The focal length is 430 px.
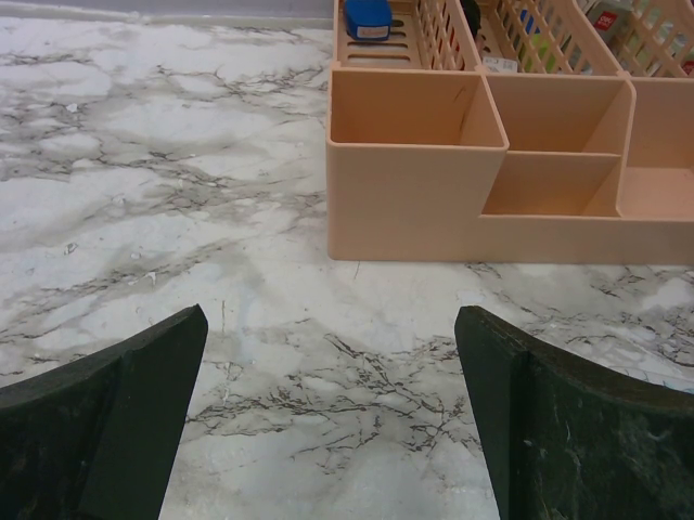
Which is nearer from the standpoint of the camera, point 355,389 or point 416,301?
point 355,389

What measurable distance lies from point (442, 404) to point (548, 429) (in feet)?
0.440

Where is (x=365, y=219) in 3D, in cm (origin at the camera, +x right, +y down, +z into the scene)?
(0.9, -2.3, 23.1)

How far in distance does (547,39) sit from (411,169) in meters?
0.217

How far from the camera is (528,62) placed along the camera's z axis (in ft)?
1.157

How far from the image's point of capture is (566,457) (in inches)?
3.03

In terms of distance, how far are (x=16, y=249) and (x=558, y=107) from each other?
1.091 ft

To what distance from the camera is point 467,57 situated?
25.1 centimetres

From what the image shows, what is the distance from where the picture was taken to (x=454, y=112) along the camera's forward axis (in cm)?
24.4

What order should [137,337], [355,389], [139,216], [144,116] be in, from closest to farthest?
[137,337] < [355,389] < [139,216] < [144,116]

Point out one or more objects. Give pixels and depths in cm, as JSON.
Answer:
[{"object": "peach desk organizer", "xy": [488, 163], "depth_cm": 19.9}]

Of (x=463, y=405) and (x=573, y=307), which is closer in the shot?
(x=463, y=405)

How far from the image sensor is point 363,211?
0.226 m

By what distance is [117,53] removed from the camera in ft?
1.283

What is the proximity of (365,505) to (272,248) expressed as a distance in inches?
5.91

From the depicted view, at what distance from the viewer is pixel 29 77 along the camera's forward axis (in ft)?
1.192

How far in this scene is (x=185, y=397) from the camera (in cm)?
12.9

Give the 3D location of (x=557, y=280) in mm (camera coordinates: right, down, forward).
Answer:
(128, 11, 259)
